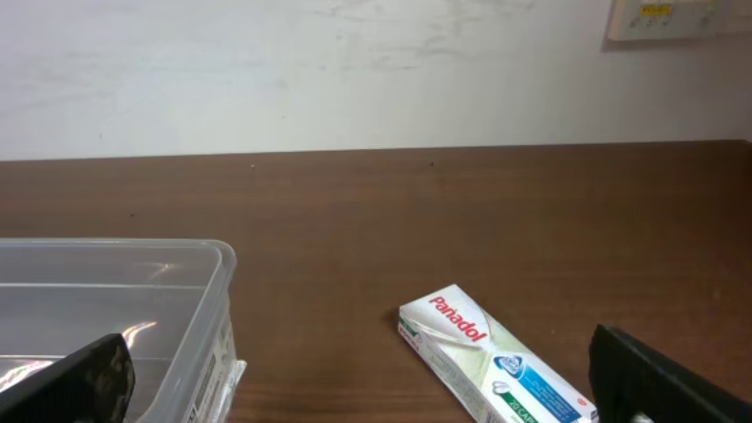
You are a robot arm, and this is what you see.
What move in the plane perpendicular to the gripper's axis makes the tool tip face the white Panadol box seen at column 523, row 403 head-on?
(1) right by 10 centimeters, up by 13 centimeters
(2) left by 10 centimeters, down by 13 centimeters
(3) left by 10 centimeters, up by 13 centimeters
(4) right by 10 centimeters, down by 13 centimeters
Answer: 4
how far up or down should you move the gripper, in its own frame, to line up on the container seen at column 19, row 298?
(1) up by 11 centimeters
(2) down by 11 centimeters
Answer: 2
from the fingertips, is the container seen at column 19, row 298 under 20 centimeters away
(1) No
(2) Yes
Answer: 1
